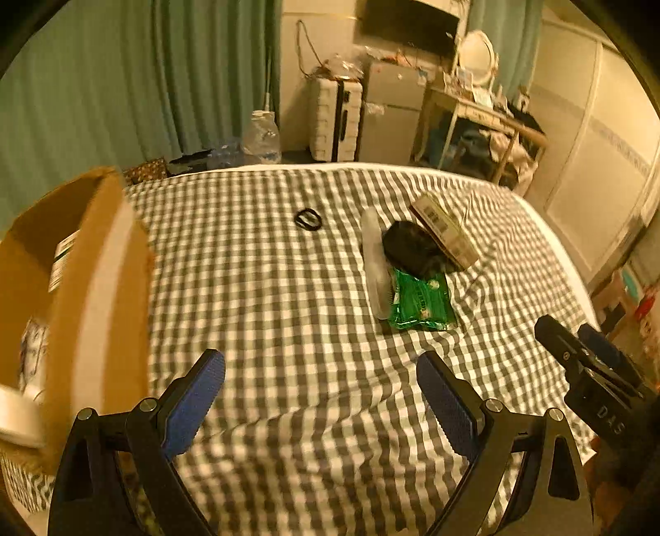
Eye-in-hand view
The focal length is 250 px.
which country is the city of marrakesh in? morocco
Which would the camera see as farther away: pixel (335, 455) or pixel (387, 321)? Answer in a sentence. That would be pixel (387, 321).
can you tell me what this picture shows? a wide view from between dark gripper jaws of a checked cloth with a few small items on it, an open cardboard box on the left, and a room with curtains, a suitcase and a small desk behind.
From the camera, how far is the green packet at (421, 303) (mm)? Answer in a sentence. That's 251 millimeters.
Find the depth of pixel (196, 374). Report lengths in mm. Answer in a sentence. It's roughly 83 millimeters from the lens.
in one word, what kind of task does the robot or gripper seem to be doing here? sorting
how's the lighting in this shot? warm and a bit dim
